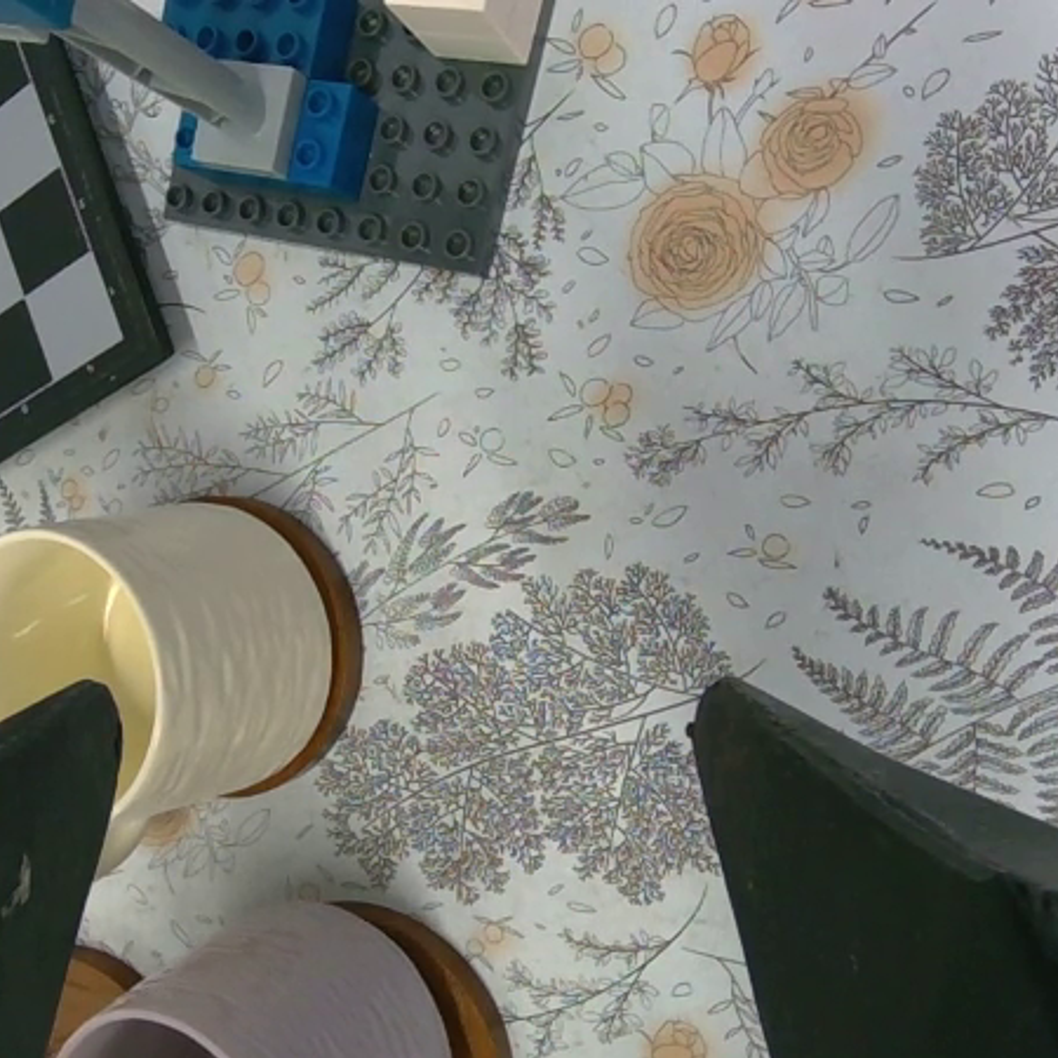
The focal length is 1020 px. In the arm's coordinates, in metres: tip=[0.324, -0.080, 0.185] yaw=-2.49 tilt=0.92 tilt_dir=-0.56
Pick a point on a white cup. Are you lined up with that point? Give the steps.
White cup: at (156, 600)
Going straight down, the gripper lands at: (660, 614)
Gap right in the image ≈ -0.117 m
Gap up in the image ≈ 0.008 m
Image right, in the arm's axes = (cos(yaw), sin(yaw)) = (cos(-2.49), sin(-2.49)) = (-0.795, -0.606)
Image up, in the arm's axes = (-sin(yaw), cos(yaw)) = (0.606, -0.795)
Move = gap right · image right + gap up · image up = -0.117 · (-0.795, -0.606) + 0.008 · (0.606, -0.795) = (0.098, 0.065) m
Target = tip + move = (0.324, -0.080) + (0.098, 0.065) = (0.422, -0.015) m
Distance to move = √(0.098² + 0.065²) = 0.118 m
Lined up (within 0.02 m)? 0.118 ≥ 0.02, so no
